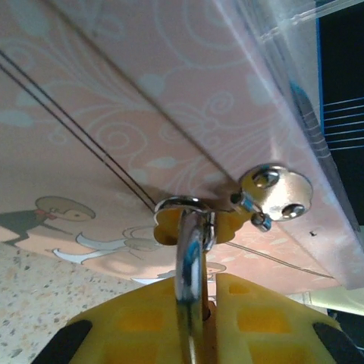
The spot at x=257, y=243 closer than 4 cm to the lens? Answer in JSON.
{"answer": false}
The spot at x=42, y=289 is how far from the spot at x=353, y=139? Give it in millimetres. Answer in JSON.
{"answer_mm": 692}
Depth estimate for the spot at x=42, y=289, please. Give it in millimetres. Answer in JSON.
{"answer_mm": 149}
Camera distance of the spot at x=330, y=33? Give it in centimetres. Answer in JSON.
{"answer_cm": 70.3}
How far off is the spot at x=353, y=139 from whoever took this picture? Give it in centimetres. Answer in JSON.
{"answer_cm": 64.5}
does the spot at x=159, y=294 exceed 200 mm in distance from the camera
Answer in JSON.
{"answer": false}
